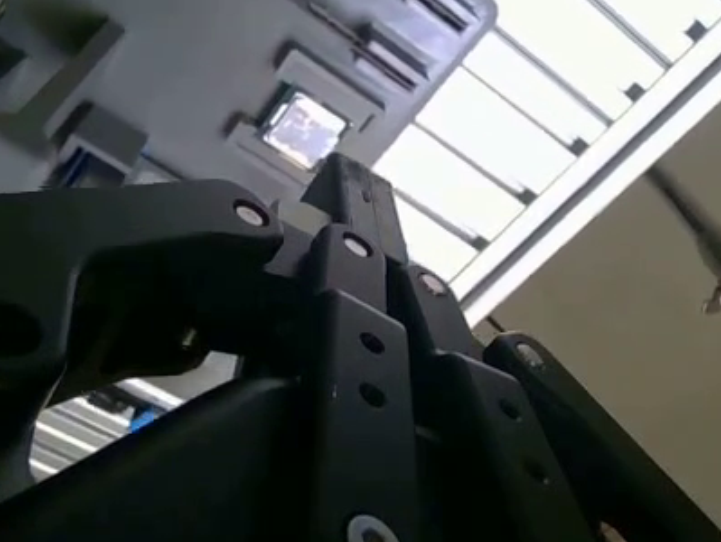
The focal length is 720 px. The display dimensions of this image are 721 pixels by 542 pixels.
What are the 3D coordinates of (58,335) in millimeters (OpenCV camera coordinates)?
(-31, 6, 72)

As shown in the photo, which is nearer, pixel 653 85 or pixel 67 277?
pixel 67 277

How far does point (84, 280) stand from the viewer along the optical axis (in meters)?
0.09

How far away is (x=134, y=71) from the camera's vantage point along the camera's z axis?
1.132ft

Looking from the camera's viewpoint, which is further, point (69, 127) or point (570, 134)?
point (570, 134)

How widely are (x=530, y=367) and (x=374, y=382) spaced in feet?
0.12

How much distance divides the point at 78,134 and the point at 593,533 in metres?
0.31

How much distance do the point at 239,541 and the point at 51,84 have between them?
0.24m

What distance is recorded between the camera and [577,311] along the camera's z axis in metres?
1.47

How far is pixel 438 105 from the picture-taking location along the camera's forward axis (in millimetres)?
372

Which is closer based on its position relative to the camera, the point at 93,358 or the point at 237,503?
the point at 237,503

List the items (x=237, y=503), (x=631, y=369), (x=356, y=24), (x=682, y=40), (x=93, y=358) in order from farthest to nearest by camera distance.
(x=631, y=369)
(x=682, y=40)
(x=356, y=24)
(x=93, y=358)
(x=237, y=503)

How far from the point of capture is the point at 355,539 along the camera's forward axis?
0.06 meters

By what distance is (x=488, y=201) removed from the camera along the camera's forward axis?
0.41 meters

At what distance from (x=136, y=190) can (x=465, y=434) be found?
0.182 ft

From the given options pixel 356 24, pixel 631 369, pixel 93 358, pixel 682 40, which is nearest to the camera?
pixel 93 358

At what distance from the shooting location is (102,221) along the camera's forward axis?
0.296 feet

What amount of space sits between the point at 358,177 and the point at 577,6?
0.24 m

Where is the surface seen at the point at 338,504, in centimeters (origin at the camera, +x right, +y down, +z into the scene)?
(-0.2, 2.1, 6.7)

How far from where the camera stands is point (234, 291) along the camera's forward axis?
0.11 m

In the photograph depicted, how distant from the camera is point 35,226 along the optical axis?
0.272ft

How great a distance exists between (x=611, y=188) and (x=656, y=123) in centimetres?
4.2

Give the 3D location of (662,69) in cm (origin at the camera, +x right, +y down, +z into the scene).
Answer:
(15.5, -10.4, 36.6)
